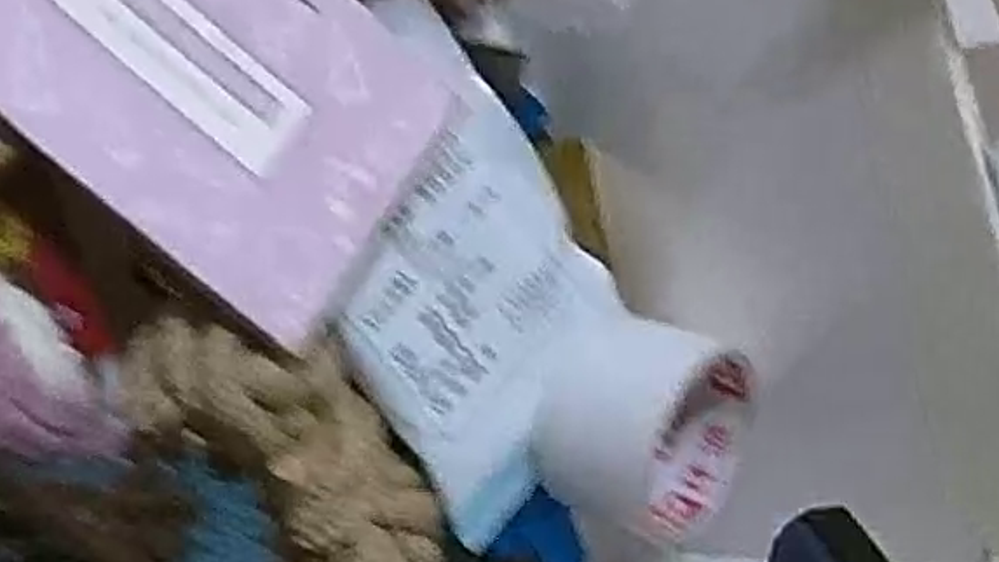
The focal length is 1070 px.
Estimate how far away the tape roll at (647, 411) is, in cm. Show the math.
Actual span ~ 4.2 cm
Opposite edges: (612, 522), (671, 326)
Apparent span = sqrt((671 - 612)**2 + (522 - 326)**2) = 205 px
Distance = focal length * actual span / apparent span = 1070 * 4.2 / 205 = 21.9 cm
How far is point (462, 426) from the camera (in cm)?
20.7
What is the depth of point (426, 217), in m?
0.208
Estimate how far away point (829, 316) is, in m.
0.201
